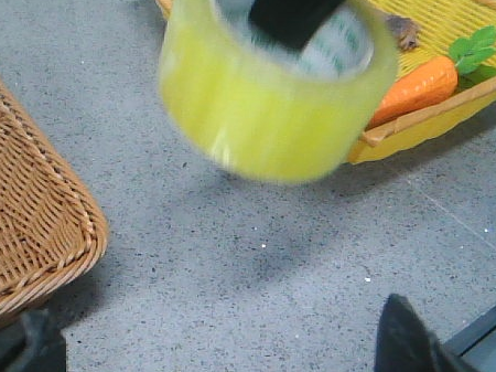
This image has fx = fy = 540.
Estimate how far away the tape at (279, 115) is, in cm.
25.1
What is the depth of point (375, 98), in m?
0.248
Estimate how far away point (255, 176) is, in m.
0.256
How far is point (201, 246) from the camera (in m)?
0.406
